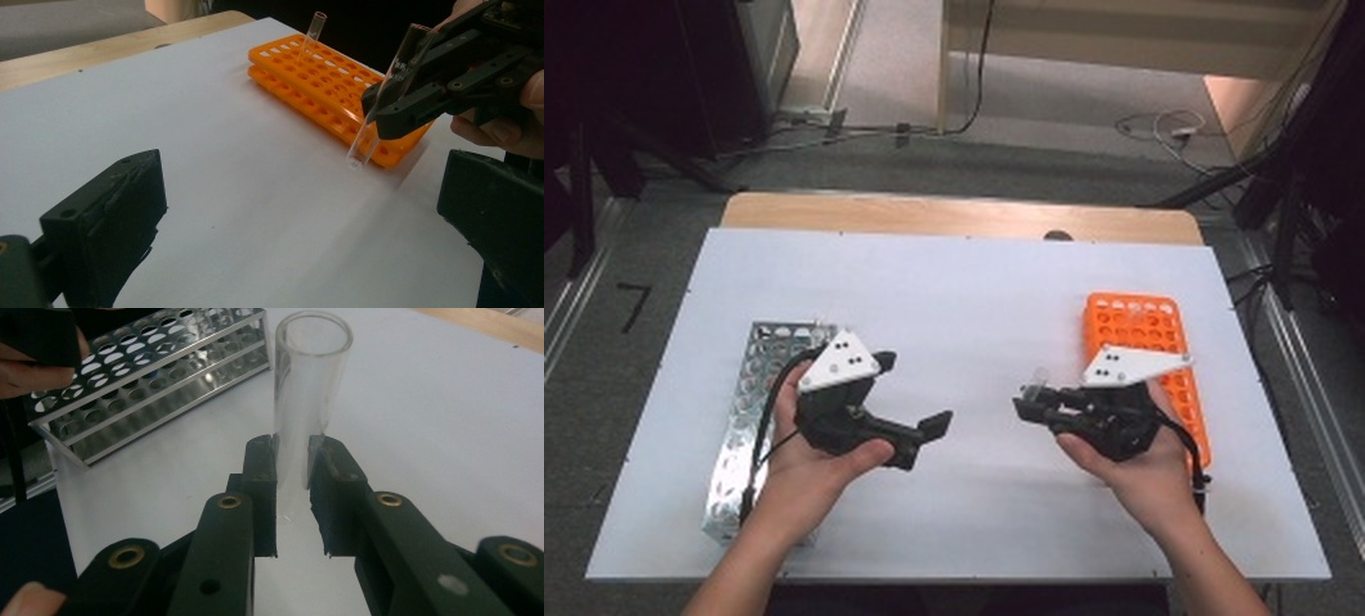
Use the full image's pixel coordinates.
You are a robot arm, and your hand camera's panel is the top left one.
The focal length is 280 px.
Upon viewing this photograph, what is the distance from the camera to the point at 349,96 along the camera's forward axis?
0.34 metres

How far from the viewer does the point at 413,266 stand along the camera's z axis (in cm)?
25.0

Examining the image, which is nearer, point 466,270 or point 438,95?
point 438,95

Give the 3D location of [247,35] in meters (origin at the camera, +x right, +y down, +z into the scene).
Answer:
(-0.044, -0.221, 0.519)

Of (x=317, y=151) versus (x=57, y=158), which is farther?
(x=317, y=151)

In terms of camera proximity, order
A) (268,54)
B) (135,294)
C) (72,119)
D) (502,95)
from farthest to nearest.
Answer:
(268,54)
(72,119)
(135,294)
(502,95)

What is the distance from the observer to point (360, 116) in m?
0.32

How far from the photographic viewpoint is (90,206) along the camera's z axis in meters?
0.06

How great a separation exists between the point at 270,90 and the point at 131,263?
0.33 m

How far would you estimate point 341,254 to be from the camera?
0.804 feet

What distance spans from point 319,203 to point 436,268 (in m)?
0.12

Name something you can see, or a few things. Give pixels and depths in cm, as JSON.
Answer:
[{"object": "orange rack", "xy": [321, 77], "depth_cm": 36.4}]

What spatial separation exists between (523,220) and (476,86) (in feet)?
0.39

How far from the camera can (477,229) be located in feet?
0.25

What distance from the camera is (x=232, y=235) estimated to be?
0.783 feet

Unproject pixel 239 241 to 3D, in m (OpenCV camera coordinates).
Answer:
(-0.027, 0.075, 0.235)

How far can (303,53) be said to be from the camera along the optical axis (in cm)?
38.3

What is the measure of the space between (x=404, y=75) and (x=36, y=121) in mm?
344
